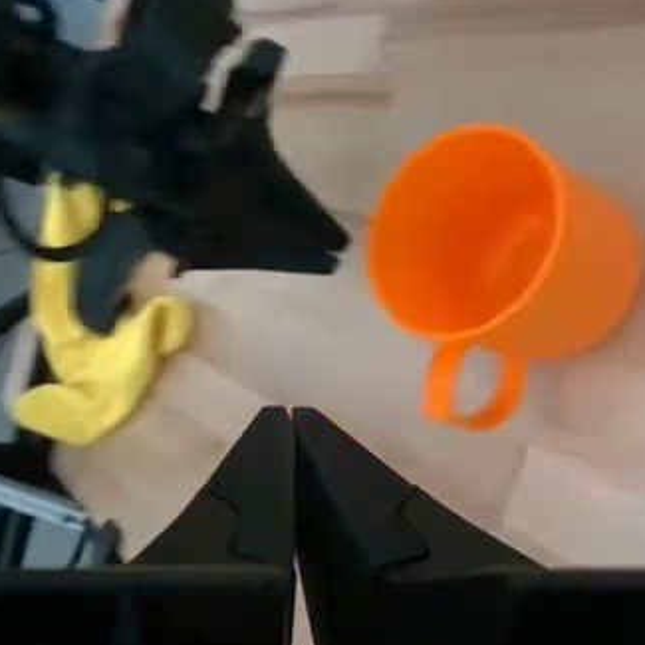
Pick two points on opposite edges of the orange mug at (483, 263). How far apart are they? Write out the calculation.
Physical size ≈ 10.9 cm
Opposite edges: (401, 167), (562, 356)
Size in the image = √((562 - 401)² + (356 - 167)²) = 248 px
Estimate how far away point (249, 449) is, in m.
0.087
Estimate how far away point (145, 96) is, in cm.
28.3
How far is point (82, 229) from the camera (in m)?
0.630
